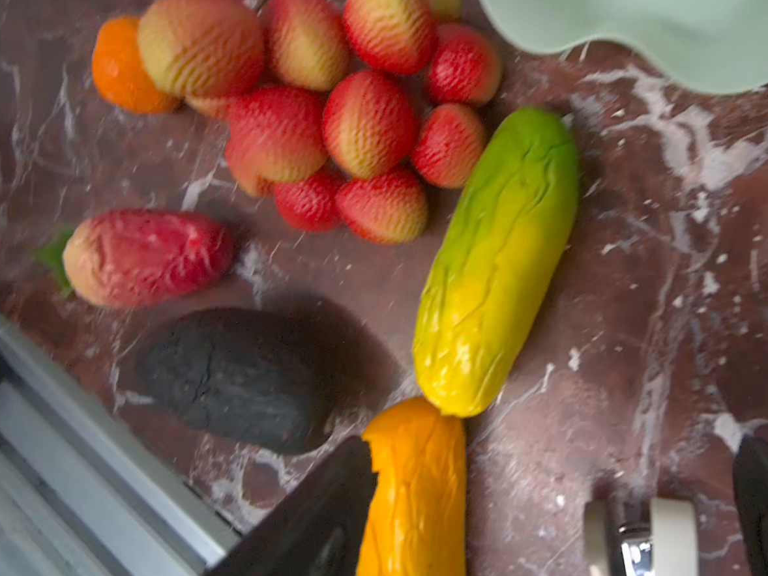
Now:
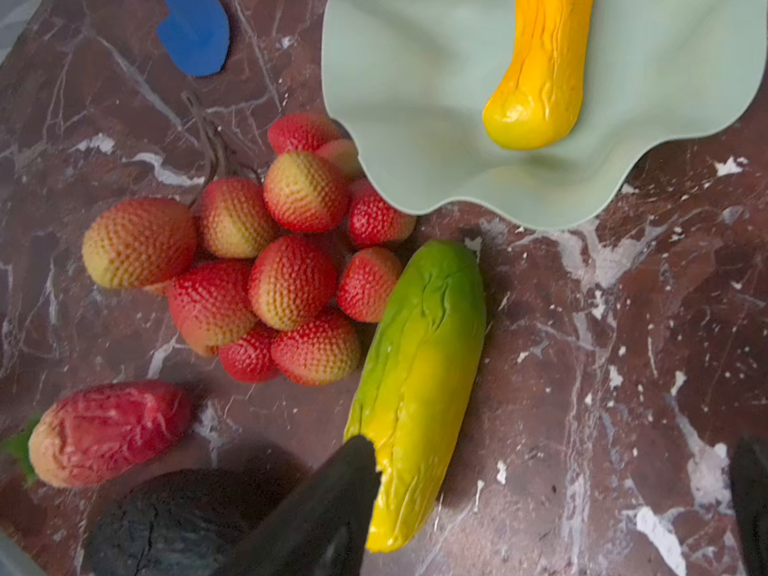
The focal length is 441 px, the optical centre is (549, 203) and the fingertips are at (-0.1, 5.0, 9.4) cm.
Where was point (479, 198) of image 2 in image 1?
[631, 39]
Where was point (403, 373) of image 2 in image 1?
[498, 242]
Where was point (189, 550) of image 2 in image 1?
[250, 385]
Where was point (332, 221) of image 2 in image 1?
[417, 64]
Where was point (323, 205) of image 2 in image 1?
[413, 41]
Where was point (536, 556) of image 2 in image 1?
[604, 442]
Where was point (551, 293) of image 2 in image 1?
[647, 187]
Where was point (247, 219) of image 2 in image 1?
[324, 41]
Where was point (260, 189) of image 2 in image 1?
[338, 10]
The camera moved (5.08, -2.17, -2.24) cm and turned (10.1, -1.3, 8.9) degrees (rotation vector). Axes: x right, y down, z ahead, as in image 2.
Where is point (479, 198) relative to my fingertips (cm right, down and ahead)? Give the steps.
Same point in image 1: (631, 39)
Lens distortion: small
With the camera's turn undone = (631, 39) rotated by (-10.1, 1.3, -8.9) degrees = (618, 111)
Shift in x = 618 - 479 = 139 px
Pixels from centre = 618 - 549 = 69 px
Depth = (focal length · move right - pixels from centre · move ahead) / shift = (441 · 5.08 - 69 · (-2.24)) / 139 = (2240.28 - (-154.56)) / 139 = 2394.84 / 139 = 17.2 cm
Right of the camera = (x - centre x) · depth / focal length = (479 - 549) · 17.2 / 441 = -2.7 cm
Down from the camera = (y - centre y) · depth / focal length = (198 - 203) · 17.2 / 441 = -0.2 cm
From the fingertips = (right, down, depth) - fingertips = (-2.7, -0.2, 17.2) - (-0.1, 5.0, 9.4) = (-2.6, -5.2, 7.8) cm
Between the fingers? no
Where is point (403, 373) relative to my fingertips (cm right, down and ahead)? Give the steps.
Same point in image 1: (498, 242)
Lens distortion: small
With the camera's turn undone = (498, 242) rotated by (-10.1, 1.3, -8.9) degrees = (520, 329)
Shift in x = 520 - 403 = 117 px
Pixels from centre = 520 - 549 = -29 px
Depth = (focal length · move right - pixels from centre · move ahead) / shift = (441 · 5.08 - (-29) · (-2.24)) / 117 = (2240.28 - 64.96) / 117 = 2175.32 / 117 = 18.6 cm
Right of the camera ≈ -6.1 cm
Down from the camera ≈ 6.7 cm
From the fingertips = (right, down, depth) - fingertips = (-6.1, 6.7, 18.6) - (-0.1, 5.0, 9.4) = (-6.0, 1.7, 9.2) cm
Between the fingers? no
